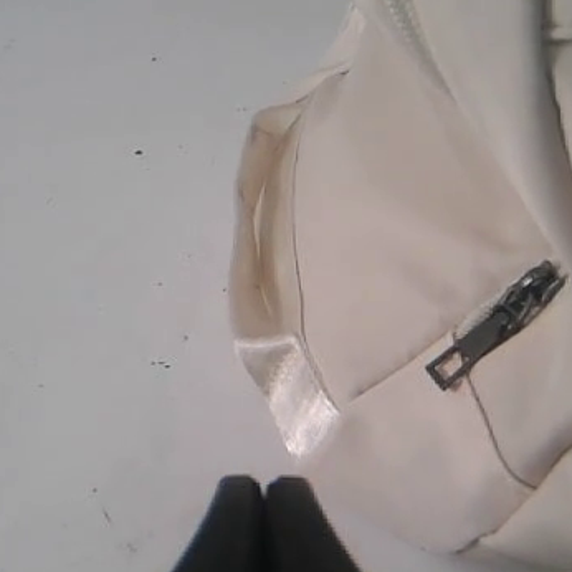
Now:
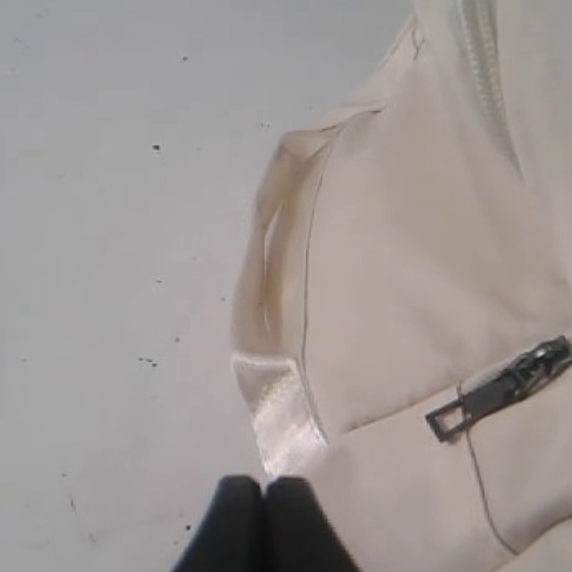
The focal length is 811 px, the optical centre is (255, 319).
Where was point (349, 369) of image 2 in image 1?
[348, 335]
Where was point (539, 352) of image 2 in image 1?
[526, 282]
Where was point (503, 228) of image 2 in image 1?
[476, 164]
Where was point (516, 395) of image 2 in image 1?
[510, 330]
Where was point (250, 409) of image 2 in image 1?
[263, 392]
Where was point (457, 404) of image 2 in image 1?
[453, 349]
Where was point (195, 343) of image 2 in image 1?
[202, 337]
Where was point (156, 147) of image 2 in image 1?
[137, 153]
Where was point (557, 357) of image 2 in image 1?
[545, 283]
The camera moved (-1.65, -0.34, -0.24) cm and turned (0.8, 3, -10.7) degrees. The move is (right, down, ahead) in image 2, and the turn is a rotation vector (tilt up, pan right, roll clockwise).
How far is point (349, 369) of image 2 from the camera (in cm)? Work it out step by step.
In image 1: (348, 335)
Lens distortion: small
With the camera's turn undone = (348, 335) rotated by (-0.8, -3, 10.7) degrees = (300, 359)
Disparity in x = 300 - 349 = -49 px
Pixels from centre = 300 - 255 = 45 px
Depth = (focal length * move right - pixels from centre * move ahead) / disparity = (811 * (-1.65) - 45 * (-0.24)) / (-49) = (-1338.15 - (-10.8)) / (-49) = -1327.35 / (-49) = 27.1 cm
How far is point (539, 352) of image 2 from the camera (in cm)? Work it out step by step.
In image 1: (526, 282)
Lens distortion: small
With the camera's turn undone = (526, 282) rotated by (-0.8, -3, 10.7) degrees = (481, 340)
Disparity in x = 481 - 539 = -58 px
Pixels from centre = 481 - 255 = 226 px
Depth = (focal length * move right - pixels from centre * move ahead) / disparity = (811 * (-1.65) - 226 * (-0.24)) / (-58) = (-1338.15 - (-54.24)) / (-58) = -1283.91 / (-58) = 22.1 cm
